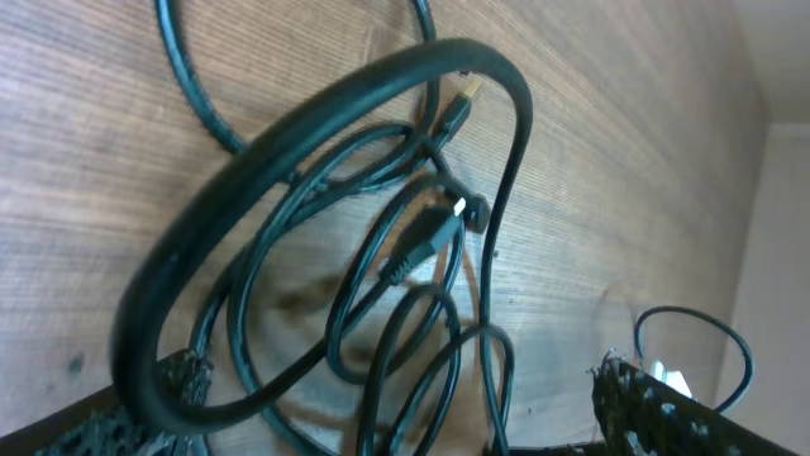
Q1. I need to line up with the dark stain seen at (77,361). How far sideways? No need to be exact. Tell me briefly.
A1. Something like 4 inches left.

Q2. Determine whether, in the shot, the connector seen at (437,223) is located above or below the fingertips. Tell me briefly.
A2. The connector seen at (437,223) appears above the fingertips in the shot.

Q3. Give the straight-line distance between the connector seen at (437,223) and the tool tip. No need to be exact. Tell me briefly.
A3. 4 inches in a straight line.

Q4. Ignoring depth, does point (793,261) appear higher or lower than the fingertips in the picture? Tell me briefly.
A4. Point (793,261) is higher in the picture.

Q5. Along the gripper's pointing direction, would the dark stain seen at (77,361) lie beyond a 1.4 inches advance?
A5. no

